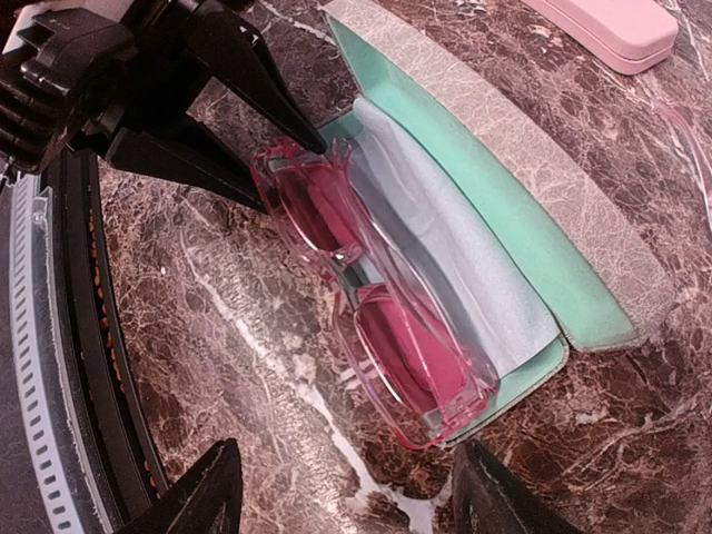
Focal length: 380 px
A string stretched from the spot at (x=288, y=385) to the spot at (x=292, y=285) would measure forty-eight millimetres.
The distance between the lens and the spot at (x=292, y=285) is one hundred eighty-three millimetres.
The spot at (x=498, y=288) lies at roughly one hundred thirty-seven millimetres from the camera.
From the camera, the spot at (x=288, y=385) is more distant than the spot at (x=502, y=381) by thirty-four millimetres.
